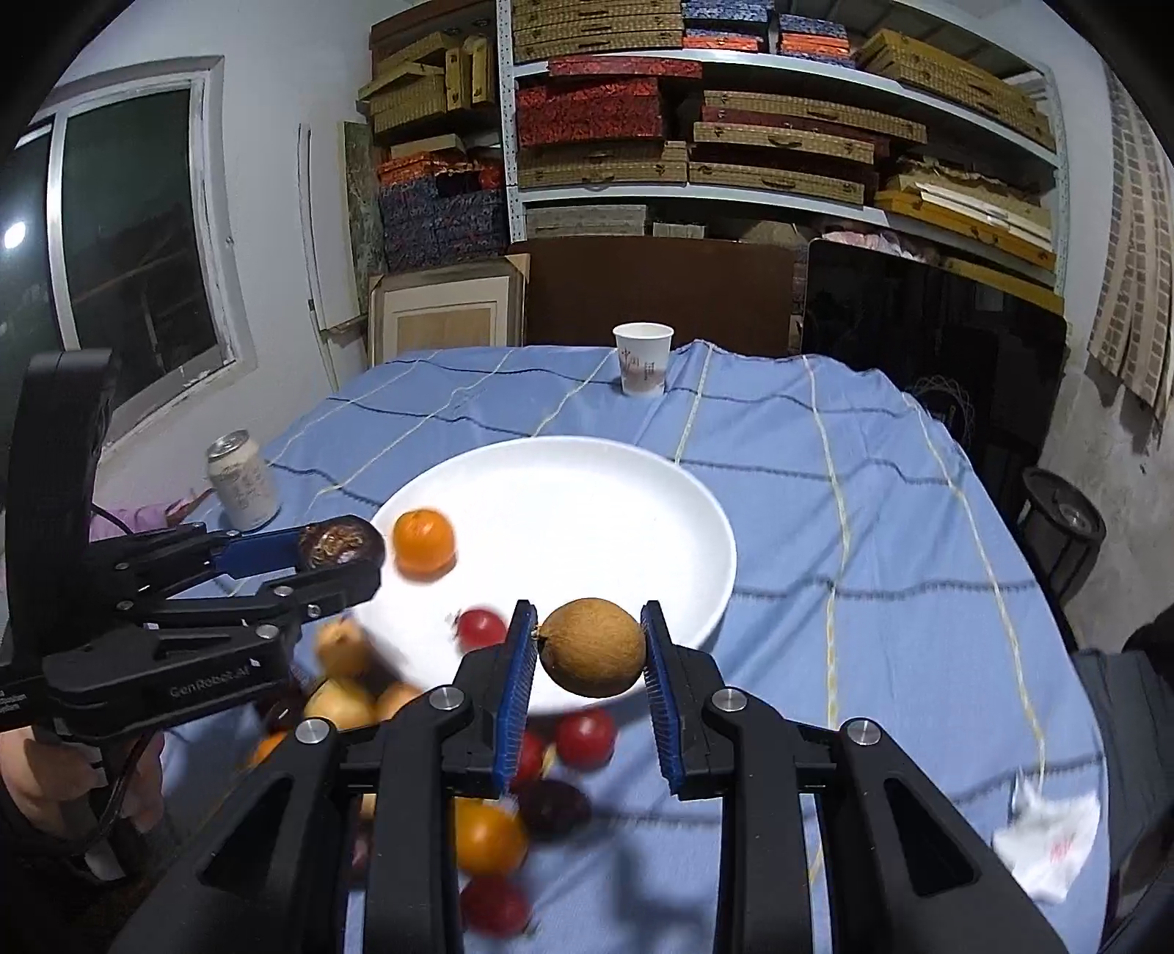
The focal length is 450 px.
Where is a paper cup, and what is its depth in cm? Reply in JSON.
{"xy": [642, 343], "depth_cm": 50.2}
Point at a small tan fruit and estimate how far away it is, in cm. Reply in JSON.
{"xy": [588, 643], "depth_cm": 10.4}
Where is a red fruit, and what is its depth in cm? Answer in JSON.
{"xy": [585, 737], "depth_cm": 19.3}
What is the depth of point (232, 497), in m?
0.338
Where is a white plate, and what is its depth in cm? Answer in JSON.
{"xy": [556, 521], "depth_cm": 35.1}
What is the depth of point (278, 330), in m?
1.172
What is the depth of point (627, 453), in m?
0.377
